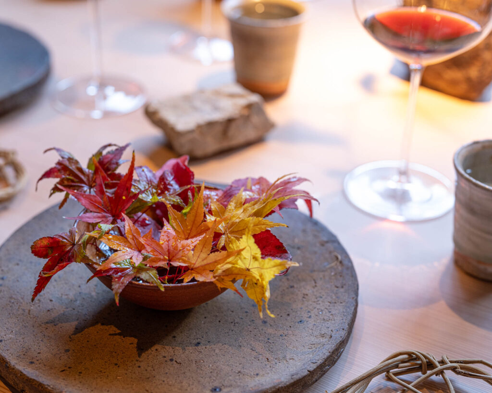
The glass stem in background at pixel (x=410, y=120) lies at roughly 67.3 cm from the camera.
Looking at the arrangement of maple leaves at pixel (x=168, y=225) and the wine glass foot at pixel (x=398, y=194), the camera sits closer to the arrangement of maple leaves.
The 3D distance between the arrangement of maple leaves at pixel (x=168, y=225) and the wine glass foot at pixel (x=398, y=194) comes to 25.6 cm.
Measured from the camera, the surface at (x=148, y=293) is 48.6 cm away.
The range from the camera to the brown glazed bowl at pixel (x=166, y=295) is 48.7 cm.
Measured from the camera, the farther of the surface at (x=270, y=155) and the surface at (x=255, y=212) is the surface at (x=270, y=155).
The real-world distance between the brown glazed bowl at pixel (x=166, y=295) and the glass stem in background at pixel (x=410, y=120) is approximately 28.2 cm.
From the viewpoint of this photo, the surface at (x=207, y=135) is 71.8 cm away.
